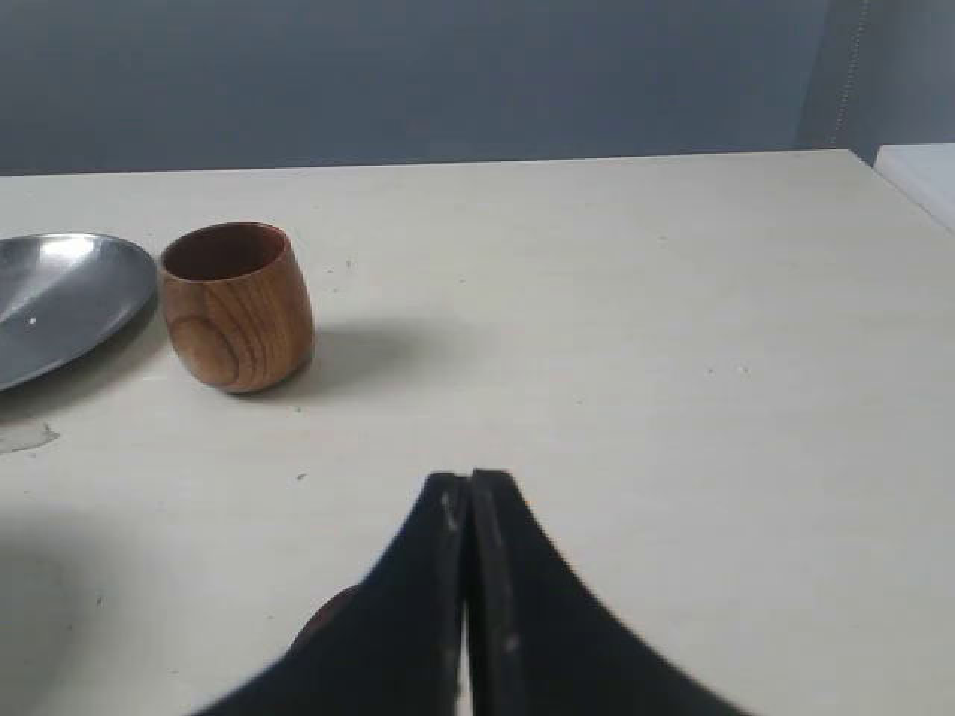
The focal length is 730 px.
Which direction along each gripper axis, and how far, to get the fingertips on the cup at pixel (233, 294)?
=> left by 11.4 centimetres, then down by 3.8 centimetres, then forward by 24.1 centimetres
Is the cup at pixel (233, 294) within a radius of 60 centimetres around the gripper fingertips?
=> yes
